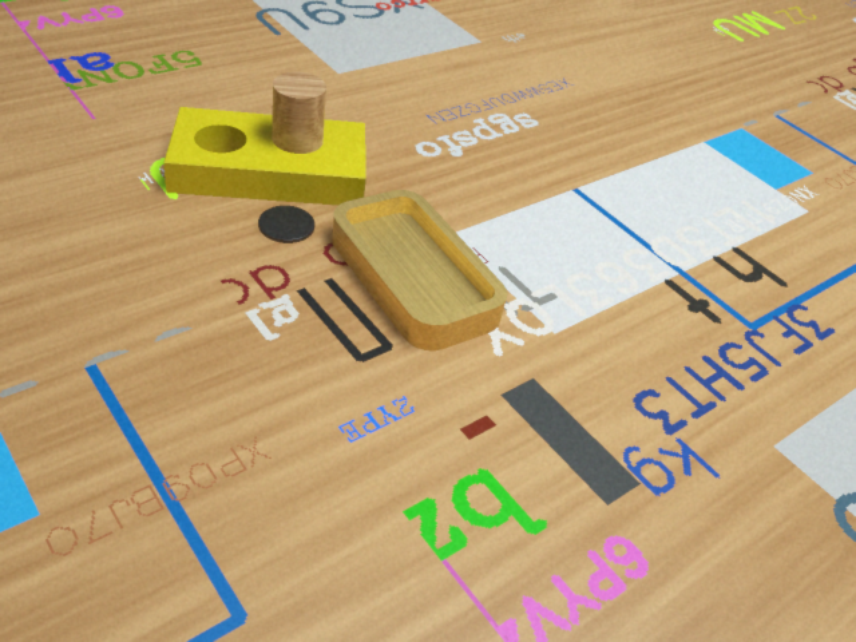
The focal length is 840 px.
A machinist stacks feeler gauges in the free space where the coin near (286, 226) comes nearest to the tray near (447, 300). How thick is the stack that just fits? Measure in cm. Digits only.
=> 0.8
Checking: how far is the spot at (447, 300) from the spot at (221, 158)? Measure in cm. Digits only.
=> 10.8
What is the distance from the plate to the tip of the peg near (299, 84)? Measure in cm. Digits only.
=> 2.5
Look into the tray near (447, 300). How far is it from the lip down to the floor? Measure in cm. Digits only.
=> 0.8
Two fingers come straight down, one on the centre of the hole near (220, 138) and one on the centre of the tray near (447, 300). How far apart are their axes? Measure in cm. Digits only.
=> 9.8
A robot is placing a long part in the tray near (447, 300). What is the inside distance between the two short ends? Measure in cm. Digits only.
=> 6.4
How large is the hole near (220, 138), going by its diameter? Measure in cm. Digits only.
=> 2.1
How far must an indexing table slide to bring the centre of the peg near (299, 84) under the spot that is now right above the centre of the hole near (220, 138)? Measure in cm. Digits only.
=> 3.1
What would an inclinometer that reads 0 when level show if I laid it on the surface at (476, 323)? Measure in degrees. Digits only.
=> 90
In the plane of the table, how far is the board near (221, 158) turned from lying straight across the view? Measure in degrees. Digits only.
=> 4
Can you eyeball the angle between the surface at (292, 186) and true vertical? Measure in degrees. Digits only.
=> 0
